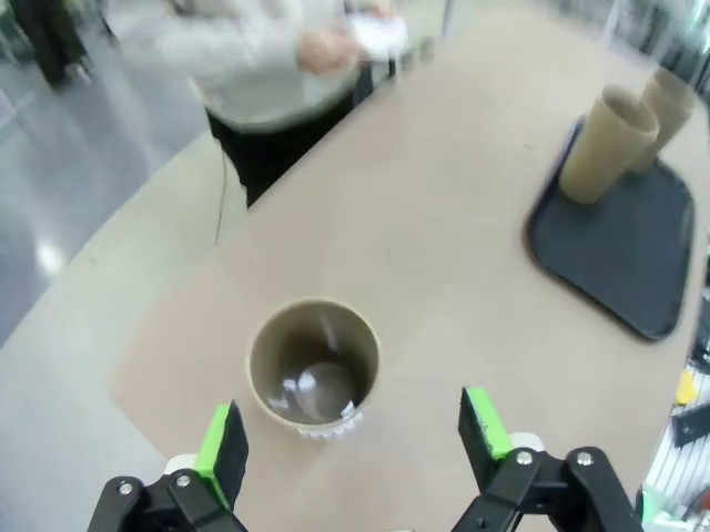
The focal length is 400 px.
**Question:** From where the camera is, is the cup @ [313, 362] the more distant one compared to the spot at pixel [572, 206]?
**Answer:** No

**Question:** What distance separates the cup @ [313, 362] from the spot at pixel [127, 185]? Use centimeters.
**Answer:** ~157.8 centimeters

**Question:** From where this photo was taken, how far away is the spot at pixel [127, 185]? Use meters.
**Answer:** ~1.560 meters

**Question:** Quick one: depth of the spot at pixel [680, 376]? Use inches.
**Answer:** ~15.3 inches

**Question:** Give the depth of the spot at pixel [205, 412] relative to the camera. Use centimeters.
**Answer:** ~37.7 centimeters

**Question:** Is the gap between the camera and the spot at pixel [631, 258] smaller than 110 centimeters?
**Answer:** Yes

